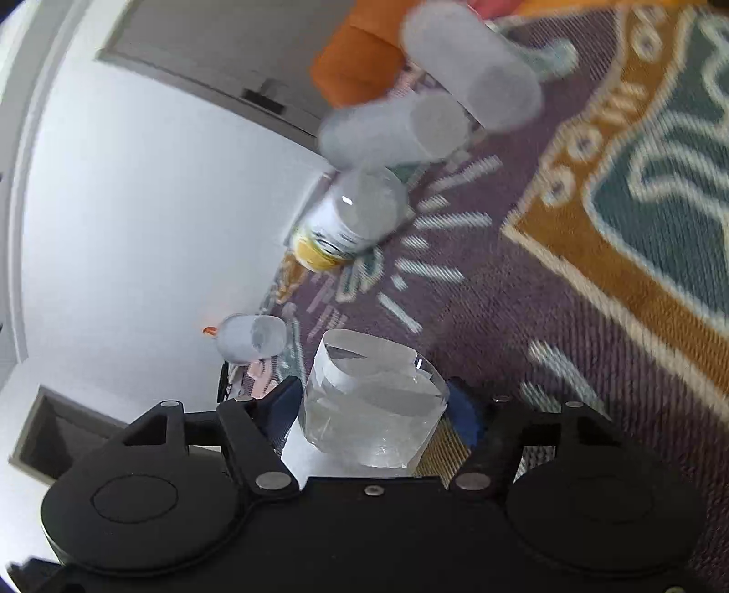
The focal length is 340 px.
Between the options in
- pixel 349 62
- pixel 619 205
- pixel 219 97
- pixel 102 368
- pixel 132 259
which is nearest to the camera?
pixel 619 205

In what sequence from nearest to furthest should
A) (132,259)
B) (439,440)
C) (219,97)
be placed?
(439,440)
(219,97)
(132,259)

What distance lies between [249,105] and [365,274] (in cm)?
156.3

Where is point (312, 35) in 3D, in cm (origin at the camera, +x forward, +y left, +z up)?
(126.0, 30.1, 130.1)

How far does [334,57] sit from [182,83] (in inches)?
45.13

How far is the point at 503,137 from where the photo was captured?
0.648 feet

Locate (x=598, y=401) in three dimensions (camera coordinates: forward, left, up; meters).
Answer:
(0.103, -0.084, -0.037)

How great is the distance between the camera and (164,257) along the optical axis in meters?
1.70

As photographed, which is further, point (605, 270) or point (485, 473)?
point (605, 270)

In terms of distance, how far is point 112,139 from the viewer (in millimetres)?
1263

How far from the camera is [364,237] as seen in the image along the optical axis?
0.902 feet

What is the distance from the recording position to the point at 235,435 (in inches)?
2.91

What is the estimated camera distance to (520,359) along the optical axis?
0.462 ft

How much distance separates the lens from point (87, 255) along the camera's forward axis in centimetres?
152.9

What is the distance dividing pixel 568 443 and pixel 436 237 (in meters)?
0.18

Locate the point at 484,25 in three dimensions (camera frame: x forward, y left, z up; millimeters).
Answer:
(186, -85, 213)

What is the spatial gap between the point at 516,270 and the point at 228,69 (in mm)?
1756

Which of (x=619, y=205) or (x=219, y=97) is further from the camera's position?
(x=219, y=97)

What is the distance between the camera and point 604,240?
0.12m

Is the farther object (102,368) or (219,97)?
(102,368)

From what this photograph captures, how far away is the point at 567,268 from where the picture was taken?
0.13m

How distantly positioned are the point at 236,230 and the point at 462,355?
1.81m

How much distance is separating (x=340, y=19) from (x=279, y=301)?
5.097 ft
